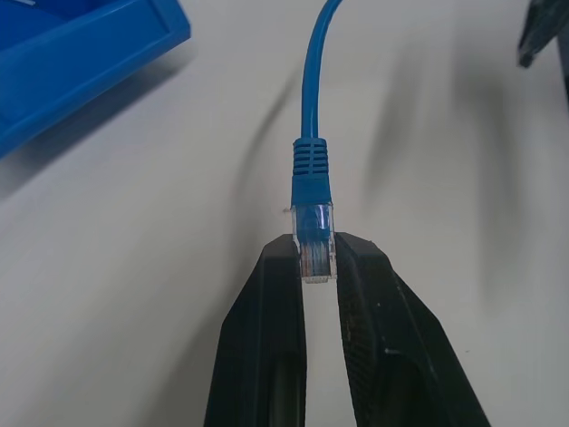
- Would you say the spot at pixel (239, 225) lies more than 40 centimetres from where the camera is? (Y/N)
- N.
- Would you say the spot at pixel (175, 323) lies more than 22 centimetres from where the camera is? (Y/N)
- N.
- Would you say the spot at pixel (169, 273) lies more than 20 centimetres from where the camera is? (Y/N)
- N.
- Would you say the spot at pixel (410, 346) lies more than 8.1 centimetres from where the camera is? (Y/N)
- N.
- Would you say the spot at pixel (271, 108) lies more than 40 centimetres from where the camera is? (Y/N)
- N.
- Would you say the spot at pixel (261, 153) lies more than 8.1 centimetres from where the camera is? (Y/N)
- Y.
